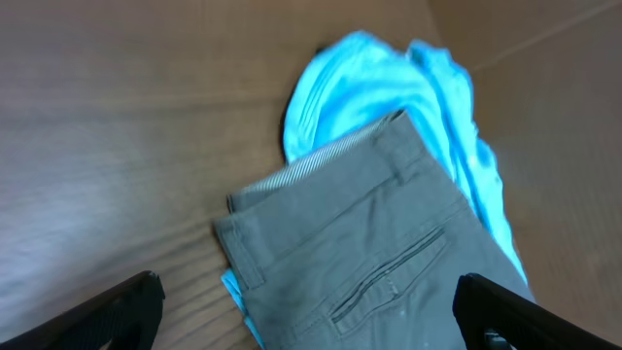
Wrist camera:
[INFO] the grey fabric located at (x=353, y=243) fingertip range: 6.3 inches
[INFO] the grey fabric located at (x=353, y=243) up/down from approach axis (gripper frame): down 3.3 inches
